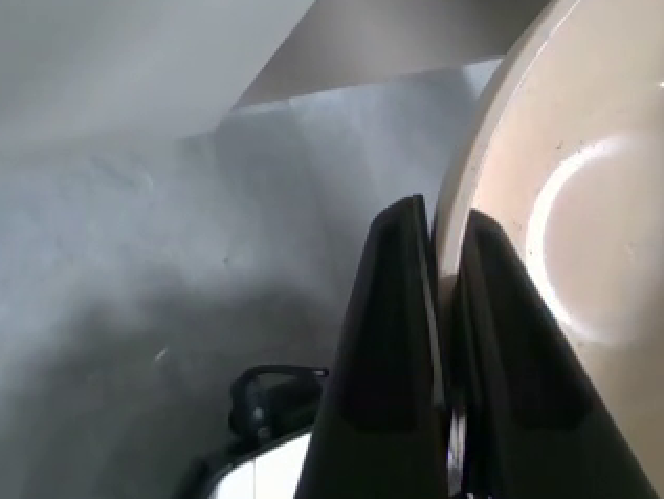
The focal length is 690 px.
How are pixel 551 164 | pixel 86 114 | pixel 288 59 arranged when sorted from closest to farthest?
pixel 551 164 < pixel 86 114 < pixel 288 59

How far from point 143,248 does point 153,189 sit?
59 mm

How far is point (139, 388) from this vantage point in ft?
2.248

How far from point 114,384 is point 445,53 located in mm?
463

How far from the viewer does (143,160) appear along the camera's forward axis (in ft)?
2.262

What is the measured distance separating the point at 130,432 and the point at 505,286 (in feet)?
2.139

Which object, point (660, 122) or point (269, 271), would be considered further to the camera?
point (269, 271)

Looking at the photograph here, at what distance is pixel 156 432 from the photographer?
0.691m

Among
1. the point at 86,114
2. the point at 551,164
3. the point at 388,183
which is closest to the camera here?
the point at 551,164

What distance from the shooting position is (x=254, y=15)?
362 mm

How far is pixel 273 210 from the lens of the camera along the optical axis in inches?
28.89

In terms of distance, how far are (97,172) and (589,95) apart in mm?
608

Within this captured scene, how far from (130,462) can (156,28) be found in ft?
1.579

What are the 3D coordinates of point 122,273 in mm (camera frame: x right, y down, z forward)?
(-202, 24, 681)

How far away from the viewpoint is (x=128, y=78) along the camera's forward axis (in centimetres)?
39.5

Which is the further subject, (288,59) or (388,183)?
(388,183)

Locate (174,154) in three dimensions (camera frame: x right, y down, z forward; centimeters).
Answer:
(-15.6, -9.6, 70.0)

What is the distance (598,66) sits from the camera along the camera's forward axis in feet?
0.423

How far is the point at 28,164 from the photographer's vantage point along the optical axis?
51.9 cm

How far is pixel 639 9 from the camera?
12.2 cm

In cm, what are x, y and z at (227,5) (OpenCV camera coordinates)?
(-5.0, -11.9, 33.8)

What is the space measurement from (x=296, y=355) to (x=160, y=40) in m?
0.447

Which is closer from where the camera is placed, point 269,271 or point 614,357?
point 614,357
